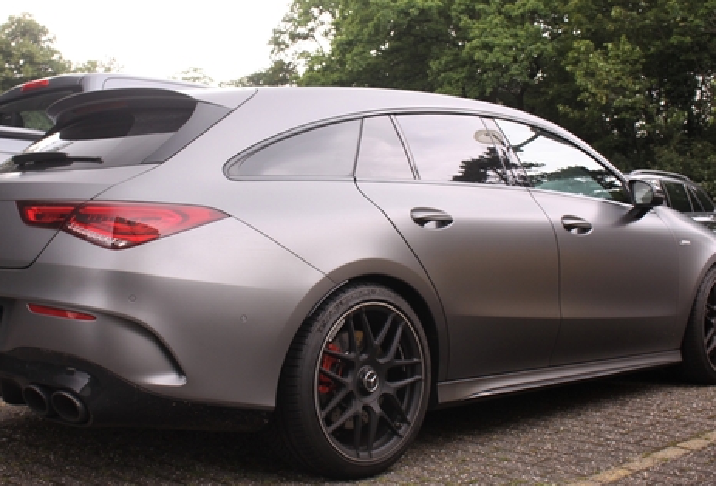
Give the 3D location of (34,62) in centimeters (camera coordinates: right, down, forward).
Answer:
(-2538, -1414, 7571)

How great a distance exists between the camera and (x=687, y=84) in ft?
94.7

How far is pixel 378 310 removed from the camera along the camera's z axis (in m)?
3.89

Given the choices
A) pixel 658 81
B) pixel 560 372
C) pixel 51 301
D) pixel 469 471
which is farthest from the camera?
pixel 658 81

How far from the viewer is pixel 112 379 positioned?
332cm

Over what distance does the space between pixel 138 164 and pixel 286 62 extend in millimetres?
55630

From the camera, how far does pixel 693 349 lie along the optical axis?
5.82 m

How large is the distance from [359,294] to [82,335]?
106 centimetres

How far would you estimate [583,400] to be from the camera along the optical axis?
551cm

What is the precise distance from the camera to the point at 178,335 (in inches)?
132

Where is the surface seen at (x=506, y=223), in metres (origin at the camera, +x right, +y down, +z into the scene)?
(0.68, -0.09, 4.51)

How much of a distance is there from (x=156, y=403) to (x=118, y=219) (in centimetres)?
65

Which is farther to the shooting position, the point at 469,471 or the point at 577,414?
the point at 577,414

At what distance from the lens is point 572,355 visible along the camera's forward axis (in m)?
4.95

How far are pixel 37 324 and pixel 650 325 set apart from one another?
11.2ft

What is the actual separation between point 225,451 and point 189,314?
1.07 m

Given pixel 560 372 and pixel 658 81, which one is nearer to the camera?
pixel 560 372

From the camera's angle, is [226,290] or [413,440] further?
[413,440]

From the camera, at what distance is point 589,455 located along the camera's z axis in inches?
168

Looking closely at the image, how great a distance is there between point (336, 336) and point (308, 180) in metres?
0.63

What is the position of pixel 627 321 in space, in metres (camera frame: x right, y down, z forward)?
(1.43, 0.42, 5.25)

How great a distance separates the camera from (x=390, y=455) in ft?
12.7

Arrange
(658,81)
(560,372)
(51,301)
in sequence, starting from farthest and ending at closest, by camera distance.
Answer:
(658,81), (560,372), (51,301)
